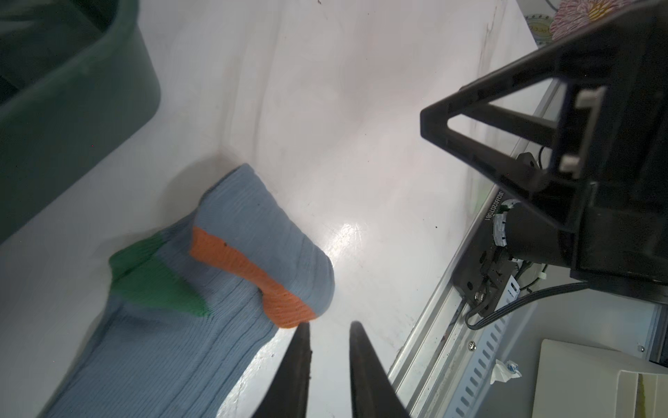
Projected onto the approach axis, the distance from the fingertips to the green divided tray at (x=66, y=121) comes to 3.5 centimeters.
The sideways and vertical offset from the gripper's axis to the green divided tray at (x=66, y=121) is 10.2 centimeters left and 7.4 centimeters up.
